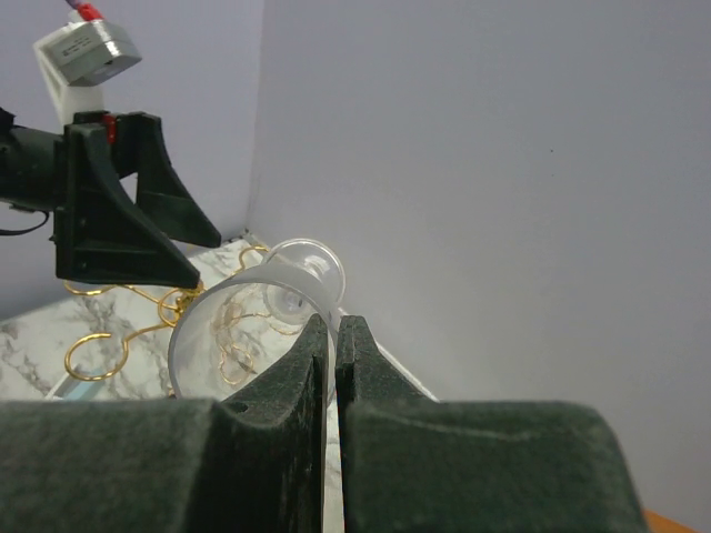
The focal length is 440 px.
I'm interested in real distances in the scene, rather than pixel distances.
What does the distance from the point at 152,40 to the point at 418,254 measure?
1.784ft

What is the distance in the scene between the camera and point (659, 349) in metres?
0.544

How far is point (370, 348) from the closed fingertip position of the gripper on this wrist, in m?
0.040

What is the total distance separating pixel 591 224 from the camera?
0.547 metres

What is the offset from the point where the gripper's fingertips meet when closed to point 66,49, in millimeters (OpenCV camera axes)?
(-172, -153, 116)

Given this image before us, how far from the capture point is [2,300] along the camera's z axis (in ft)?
2.415

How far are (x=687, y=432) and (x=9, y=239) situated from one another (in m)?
1.019

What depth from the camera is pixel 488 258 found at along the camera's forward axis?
665 millimetres

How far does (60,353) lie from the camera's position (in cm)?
70.9

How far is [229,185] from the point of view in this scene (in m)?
0.971

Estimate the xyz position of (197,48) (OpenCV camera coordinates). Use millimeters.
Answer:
(-271, -372, 732)

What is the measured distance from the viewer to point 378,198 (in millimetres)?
774

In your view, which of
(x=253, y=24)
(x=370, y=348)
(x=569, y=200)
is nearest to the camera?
(x=370, y=348)

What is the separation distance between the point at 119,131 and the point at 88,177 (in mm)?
72

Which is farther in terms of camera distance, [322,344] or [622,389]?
[622,389]

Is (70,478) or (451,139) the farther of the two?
(451,139)

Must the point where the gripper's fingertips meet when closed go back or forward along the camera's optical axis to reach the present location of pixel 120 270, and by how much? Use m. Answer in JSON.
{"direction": "forward", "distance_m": 0.150}

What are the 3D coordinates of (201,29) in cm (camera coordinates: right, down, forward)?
(-25.9, -39.6, 71.8)

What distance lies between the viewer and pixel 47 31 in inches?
22.40

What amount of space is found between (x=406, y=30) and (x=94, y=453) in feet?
2.284

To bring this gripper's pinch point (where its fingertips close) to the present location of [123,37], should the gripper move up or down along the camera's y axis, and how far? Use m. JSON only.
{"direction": "up", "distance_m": 0.171}

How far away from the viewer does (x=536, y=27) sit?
512 mm

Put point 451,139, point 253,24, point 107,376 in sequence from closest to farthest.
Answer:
point 451,139 < point 107,376 < point 253,24

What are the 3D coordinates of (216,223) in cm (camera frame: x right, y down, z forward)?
(-32.8, -10.4, 101.1)

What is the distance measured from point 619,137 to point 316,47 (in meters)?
0.500

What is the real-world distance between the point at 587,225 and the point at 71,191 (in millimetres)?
548

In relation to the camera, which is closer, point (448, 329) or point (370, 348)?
point (370, 348)
